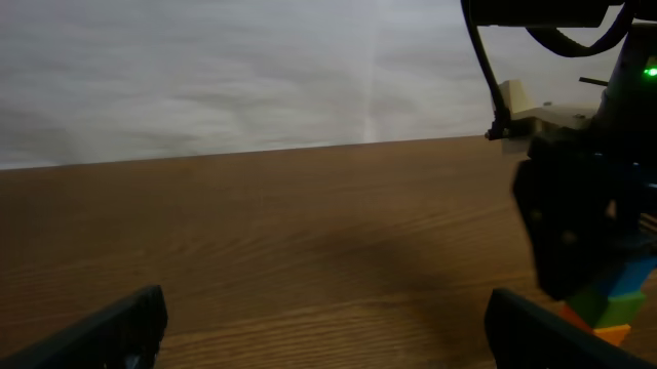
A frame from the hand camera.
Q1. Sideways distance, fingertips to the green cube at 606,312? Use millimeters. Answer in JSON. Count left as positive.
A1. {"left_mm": -179}

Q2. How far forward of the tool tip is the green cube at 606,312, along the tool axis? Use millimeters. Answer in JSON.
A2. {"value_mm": 96}

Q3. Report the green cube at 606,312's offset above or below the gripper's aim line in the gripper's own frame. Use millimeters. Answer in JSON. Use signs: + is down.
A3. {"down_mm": 95}

